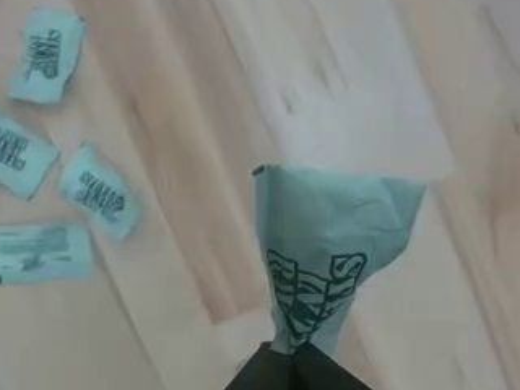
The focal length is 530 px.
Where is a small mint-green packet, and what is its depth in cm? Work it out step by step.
Position in the image: (56, 30)
Opposite edges: (36, 100), (59, 12)
Size in pixels = sqrt((59 - 36)^2 + (100 - 12)^2) = 91 px
Actual size ≈ 5.3 cm
Depth = focal length * actual size / size in pixels = 530 * 5.3 / 91 = 30.9 cm
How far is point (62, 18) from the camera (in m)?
0.300
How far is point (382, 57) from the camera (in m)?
0.310
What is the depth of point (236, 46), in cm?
30.7
